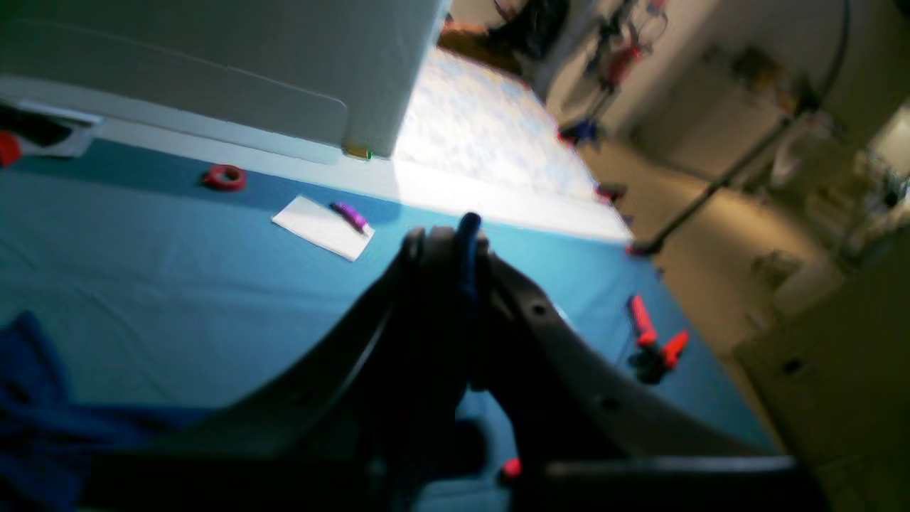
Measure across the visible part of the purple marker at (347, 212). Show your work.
Physical size ≈ 6.5 cm
Edge pixels: (336, 203), (365, 228)
Size in the image = sqrt((365 - 336)^2 + (228 - 203)^2) = 38 px
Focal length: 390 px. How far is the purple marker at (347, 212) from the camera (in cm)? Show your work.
Distance = focal length * physical size / size in the image = 390 * 6.5 / 38 = 66.7 cm
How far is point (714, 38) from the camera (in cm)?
316.5
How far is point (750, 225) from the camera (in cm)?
345.7
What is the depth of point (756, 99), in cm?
308.4
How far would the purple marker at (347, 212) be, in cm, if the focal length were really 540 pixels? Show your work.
Distance = focal length * physical size / size in the image = 540 * 6.5 / 38 = 92.4 cm
